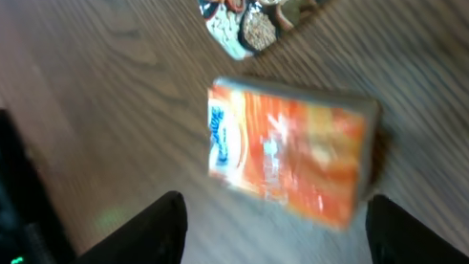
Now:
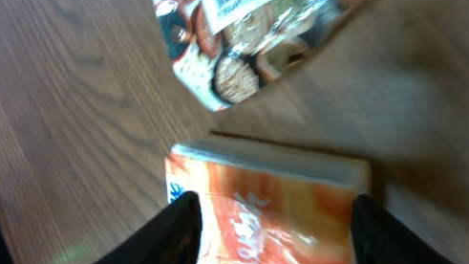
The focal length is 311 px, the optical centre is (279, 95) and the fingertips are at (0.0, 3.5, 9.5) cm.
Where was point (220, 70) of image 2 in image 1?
[245, 22]
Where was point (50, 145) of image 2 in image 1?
[91, 114]
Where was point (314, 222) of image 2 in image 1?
[332, 138]
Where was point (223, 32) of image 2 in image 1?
out of view
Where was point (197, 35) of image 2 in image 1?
out of view
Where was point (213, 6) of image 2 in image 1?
out of view
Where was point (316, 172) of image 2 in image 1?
[334, 101]
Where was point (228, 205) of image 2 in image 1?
[260, 125]
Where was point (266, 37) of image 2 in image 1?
out of view
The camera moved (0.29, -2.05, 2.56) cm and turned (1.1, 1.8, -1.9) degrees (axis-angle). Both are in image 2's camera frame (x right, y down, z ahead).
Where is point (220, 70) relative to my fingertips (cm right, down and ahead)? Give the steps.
In image 1: (245, 22)
Lens distortion: small
Without the rotation = (245, 22) rotated by (-1.1, -1.8, 1.9) degrees = (238, 27)
Parallax in y = 27 - 70 = -43 px
Pixels from centre = 27 - 95 = -68 px
Depth = (focal length * move down - pixels from centre * move ahead) / parallax = (311 * (-2.05) - (-68) * 2.56) / (-43) = (-637.55 - (-174.08)) / (-43) = -463.47 / (-43) = 10.8 cm
Right of the camera = (x - centre x) * depth / focal length = (220 - 279) * 10.8 / 311 = -2.0 cm
Down from the camera = (y - centre y) * depth / focal length = (70 - 95) * 10.8 / 311 = -0.9 cm
From the fingertips = (right, down, depth) - fingertips = (-2.0, -0.9, 10.8) - (0.0, 3.5, 9.5) = (-2.0, -4.4, 1.3) cm
Between the fingers? no
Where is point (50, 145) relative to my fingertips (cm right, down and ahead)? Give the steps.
In image 1: (91, 114)
Lens distortion: small
Without the rotation = (91, 114) rotated by (-1.1, -1.8, 1.9) degrees = (77, 114)
Parallax in y = 114 - 145 = -31 px
Pixels from centre = 114 - 95 = 19 px
Depth = (focal length * move down - pixels from centre * move ahead) / parallax = (311 * (-2.05) - 19 * 2.56) / (-31) = (-637.55 - 48.64) / (-31) = -686.19 / (-31) = 22.1 cm
Right of the camera ≈ -16.5 cm
Down from the camera ≈ 3.7 cm
From the fingertips = (right, down, depth) - fingertips = (-16.5, 3.7, 22.1) - (0.0, 3.5, 9.5) = (-16.5, 0.2, 12.6) cm
Between the fingers? no
